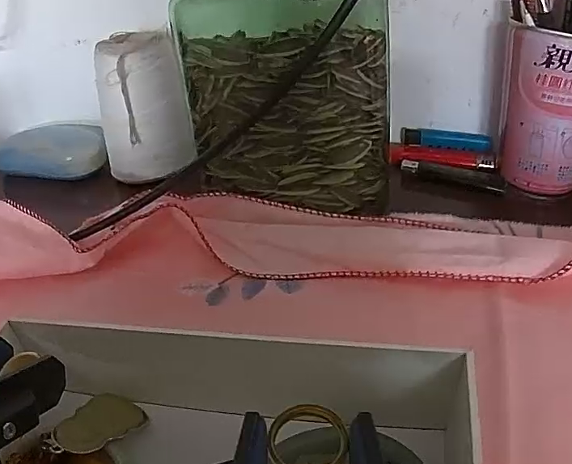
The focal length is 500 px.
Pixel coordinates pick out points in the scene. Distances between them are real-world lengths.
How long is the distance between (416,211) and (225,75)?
0.15m

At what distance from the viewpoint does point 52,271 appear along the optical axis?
271 mm

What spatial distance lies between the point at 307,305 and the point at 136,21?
0.29 meters

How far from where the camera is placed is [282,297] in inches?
9.89

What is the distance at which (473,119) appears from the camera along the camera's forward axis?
36.8 cm

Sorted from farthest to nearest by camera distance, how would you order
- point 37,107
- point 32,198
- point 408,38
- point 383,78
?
point 37,107 → point 32,198 → point 408,38 → point 383,78

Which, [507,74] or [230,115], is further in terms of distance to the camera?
[507,74]

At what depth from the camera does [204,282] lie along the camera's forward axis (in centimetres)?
26.7

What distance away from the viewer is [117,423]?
0.18 m

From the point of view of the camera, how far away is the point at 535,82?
0.919 feet

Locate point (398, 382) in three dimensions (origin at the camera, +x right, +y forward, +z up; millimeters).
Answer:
(38, 160, -51)

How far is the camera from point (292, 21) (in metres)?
0.23

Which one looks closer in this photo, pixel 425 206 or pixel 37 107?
pixel 425 206

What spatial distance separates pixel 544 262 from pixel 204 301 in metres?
0.18

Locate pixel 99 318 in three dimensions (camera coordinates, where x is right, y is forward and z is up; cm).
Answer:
(-10.1, 25.1, -4.4)

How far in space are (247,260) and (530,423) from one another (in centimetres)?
16.4

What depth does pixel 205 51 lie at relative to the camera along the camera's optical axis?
252 mm

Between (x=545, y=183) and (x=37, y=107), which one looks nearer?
(x=545, y=183)

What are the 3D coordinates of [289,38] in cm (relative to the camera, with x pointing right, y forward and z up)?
(0.1, 23.4, 9.7)

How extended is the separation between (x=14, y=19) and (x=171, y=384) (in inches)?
16.25

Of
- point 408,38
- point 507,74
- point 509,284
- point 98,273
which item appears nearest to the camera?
point 509,284

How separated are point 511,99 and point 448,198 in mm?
83

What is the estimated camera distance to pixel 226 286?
0.26 meters
